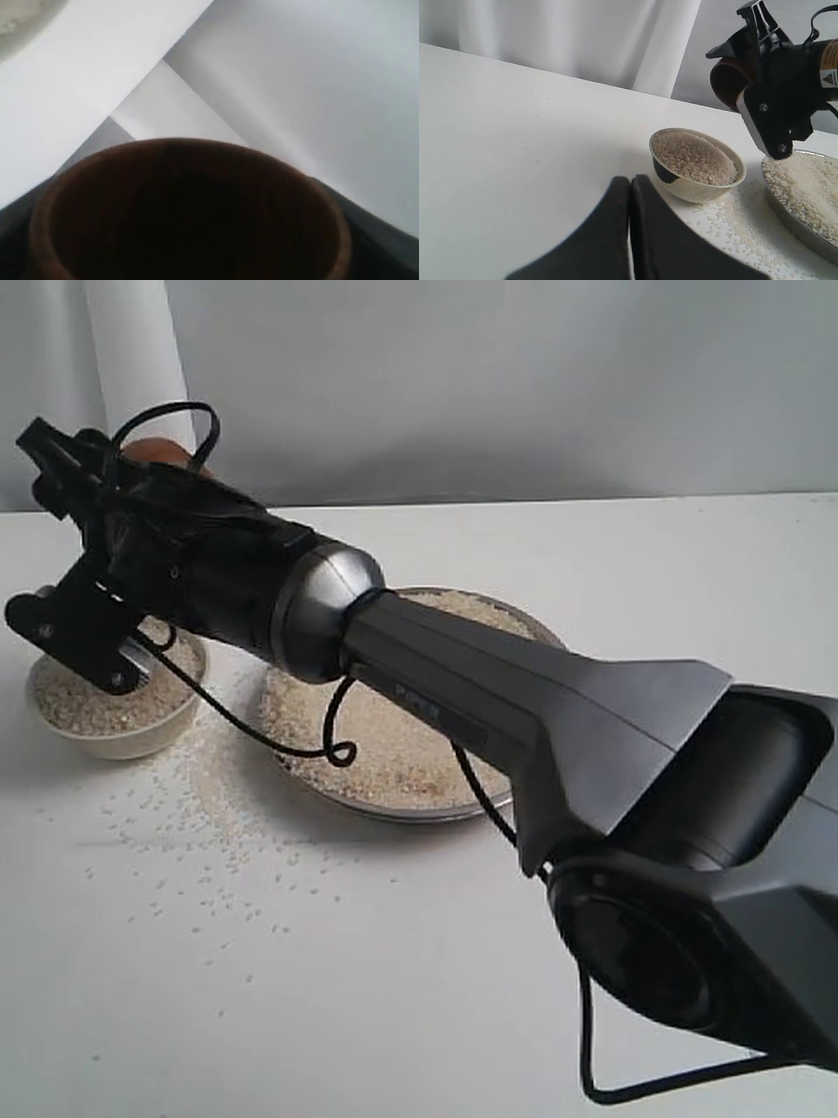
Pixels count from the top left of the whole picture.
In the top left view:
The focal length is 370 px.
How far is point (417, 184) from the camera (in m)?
0.345
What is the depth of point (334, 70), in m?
0.390
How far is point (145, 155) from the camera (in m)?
0.119
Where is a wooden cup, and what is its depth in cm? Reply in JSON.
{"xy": [185, 232], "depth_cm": 12.5}
